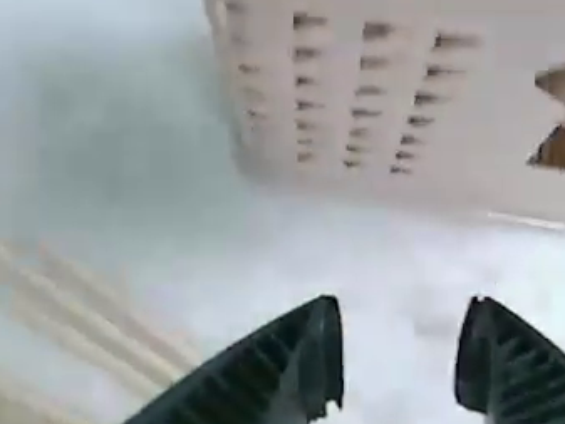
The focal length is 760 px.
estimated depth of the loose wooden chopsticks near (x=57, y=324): 26.2 centimetres
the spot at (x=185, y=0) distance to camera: 29.5 centimetres
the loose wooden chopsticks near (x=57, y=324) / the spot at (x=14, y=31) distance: 11.0 centimetres
